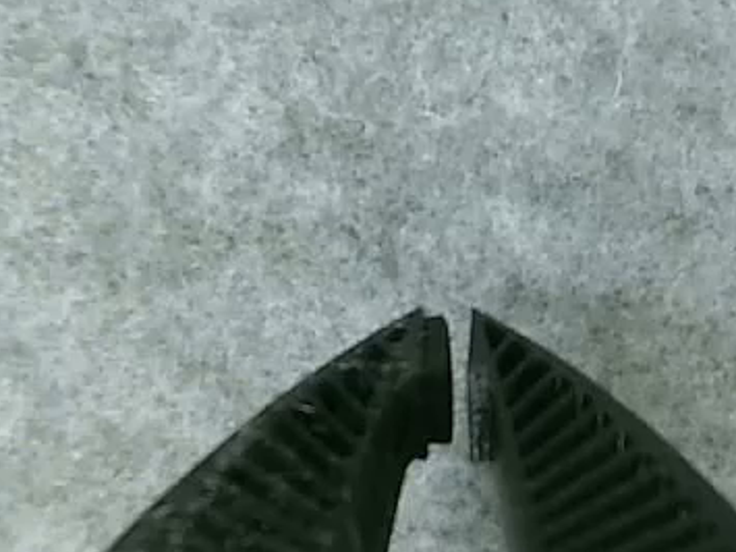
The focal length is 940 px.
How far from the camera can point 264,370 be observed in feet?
0.457

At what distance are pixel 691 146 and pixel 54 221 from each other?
3.64 inches

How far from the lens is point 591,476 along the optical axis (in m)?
0.098

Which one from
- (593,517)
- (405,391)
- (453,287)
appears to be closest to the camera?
(593,517)

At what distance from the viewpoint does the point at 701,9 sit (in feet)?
0.422

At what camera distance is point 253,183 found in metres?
0.138

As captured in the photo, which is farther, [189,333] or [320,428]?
[189,333]

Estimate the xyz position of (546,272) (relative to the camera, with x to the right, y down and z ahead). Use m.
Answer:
(0.026, 0.000, 0.133)

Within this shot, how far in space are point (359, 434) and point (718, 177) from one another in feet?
0.208

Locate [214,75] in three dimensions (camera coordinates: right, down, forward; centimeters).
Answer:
(-2.2, -2.9, 13.8)

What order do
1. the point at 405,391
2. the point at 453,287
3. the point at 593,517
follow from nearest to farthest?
the point at 593,517 < the point at 405,391 < the point at 453,287

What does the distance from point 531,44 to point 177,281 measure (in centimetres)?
6.2

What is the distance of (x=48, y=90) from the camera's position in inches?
5.58

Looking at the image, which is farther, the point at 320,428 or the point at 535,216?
the point at 535,216

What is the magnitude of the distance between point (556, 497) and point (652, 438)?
0.53 inches

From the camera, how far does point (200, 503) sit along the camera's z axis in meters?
0.097

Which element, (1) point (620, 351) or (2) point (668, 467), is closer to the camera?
(2) point (668, 467)

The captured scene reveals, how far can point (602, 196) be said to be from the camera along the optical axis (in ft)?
0.432

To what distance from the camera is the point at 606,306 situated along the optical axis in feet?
0.434

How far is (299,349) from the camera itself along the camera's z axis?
0.138m

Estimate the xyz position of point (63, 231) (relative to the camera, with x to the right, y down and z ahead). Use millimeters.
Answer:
(-44, -7, 142)

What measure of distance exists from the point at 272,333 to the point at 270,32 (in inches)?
1.71
